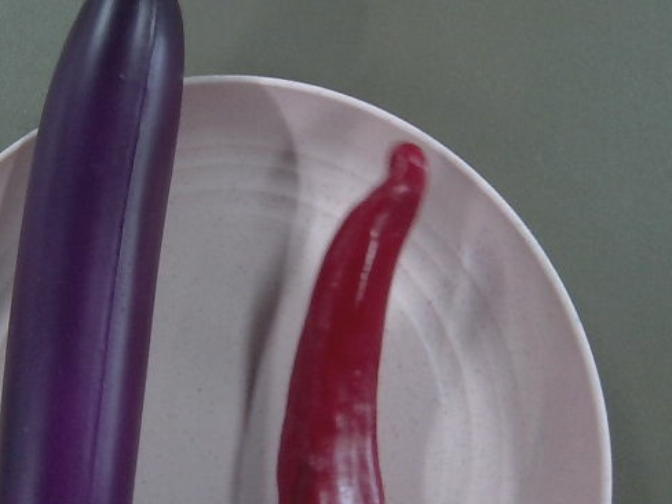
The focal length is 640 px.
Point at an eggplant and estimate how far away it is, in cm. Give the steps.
Location: (87, 262)
Opposite edges: (18, 257), (156, 274)
Apparent span = sqrt((156 - 18)**2 + (274 - 257)**2) = 139 px
True span ~ 3.7 cm
Distance = focal length * true span / apparent span = 640 * 3.7 / 139 = 17.0 cm
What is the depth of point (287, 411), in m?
0.213
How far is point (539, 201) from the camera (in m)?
0.225
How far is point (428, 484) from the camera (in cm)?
20.4
